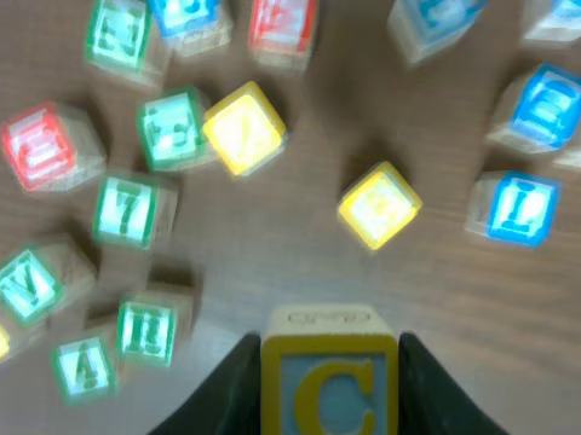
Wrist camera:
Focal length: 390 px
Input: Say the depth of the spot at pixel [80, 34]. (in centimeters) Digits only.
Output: 23.2
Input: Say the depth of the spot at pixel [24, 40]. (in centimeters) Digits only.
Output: 23.4
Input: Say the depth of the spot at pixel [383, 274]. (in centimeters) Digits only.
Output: 23.0
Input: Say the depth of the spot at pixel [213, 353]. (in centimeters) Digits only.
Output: 24.1
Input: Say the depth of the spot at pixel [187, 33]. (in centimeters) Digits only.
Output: 19.8
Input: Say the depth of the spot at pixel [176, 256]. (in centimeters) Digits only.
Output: 23.8
